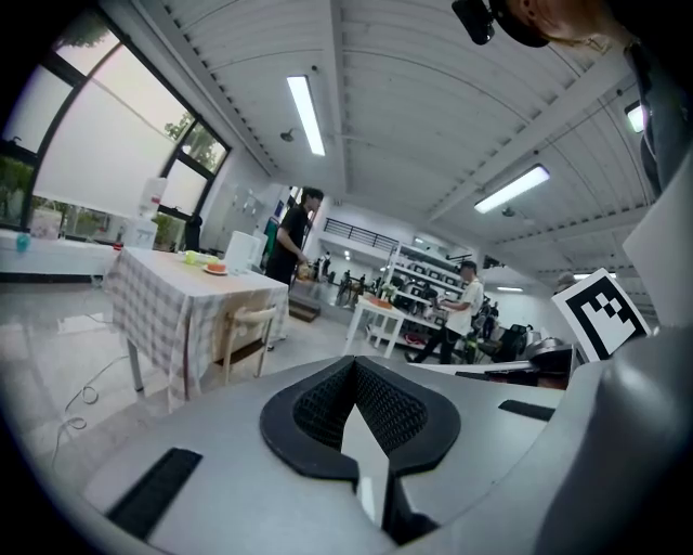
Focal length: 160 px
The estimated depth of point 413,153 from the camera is 185.6 centimeters.
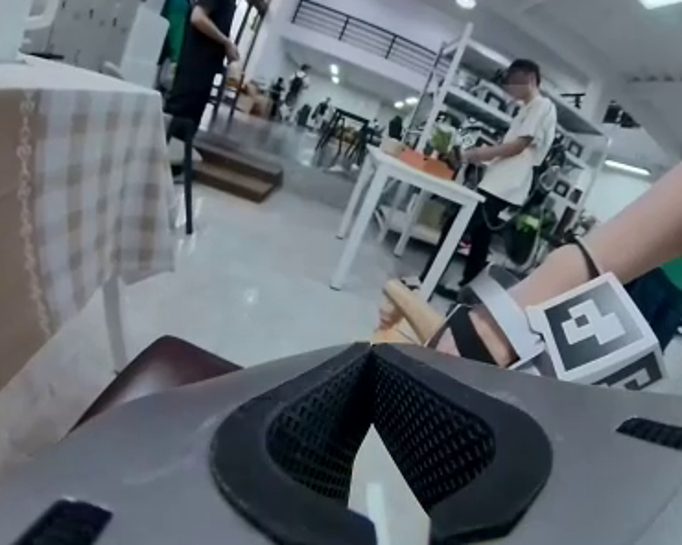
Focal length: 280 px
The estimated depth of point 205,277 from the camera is 124.6 centimeters.
